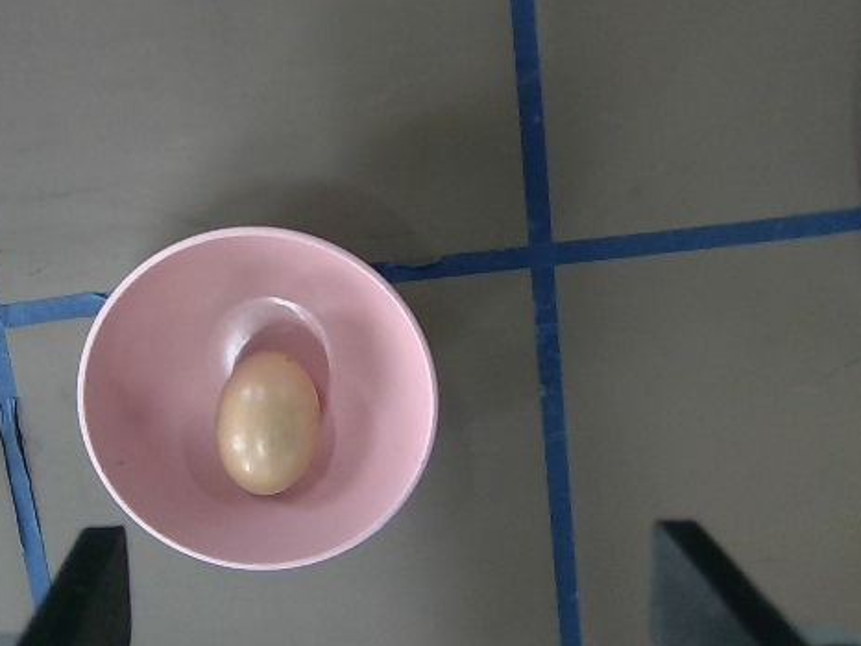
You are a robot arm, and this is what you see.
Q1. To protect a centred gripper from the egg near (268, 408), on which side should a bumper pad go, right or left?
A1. left

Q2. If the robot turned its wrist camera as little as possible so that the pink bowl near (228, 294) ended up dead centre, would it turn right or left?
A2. left

